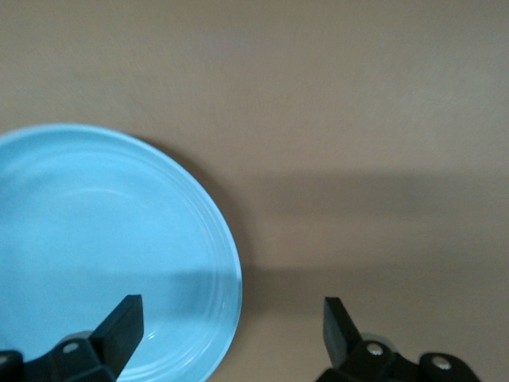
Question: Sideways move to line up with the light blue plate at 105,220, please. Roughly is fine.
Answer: 9 centimeters to the left

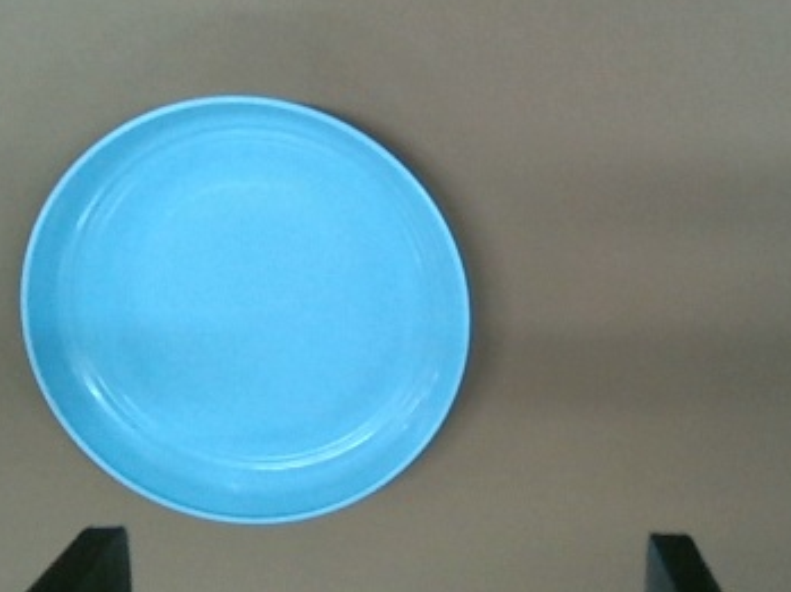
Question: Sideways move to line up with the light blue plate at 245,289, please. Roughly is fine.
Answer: 8 centimeters to the left

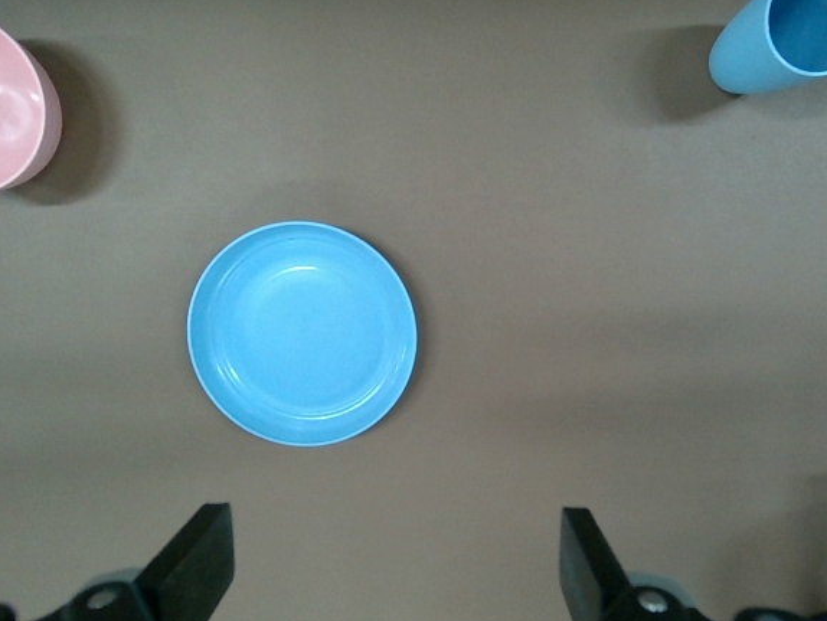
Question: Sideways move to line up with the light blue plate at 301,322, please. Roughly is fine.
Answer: 11 centimeters to the left

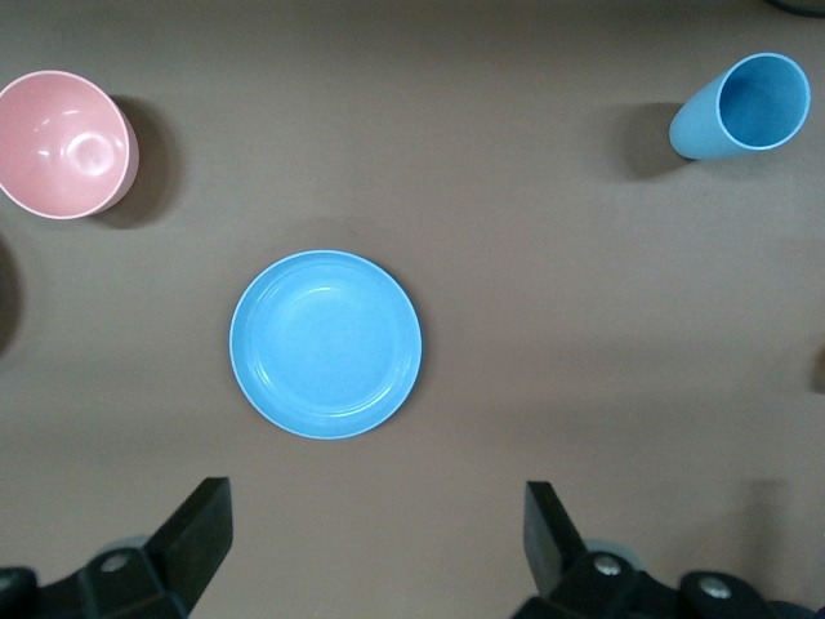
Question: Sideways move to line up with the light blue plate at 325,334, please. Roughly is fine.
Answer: 8 centimeters to the left

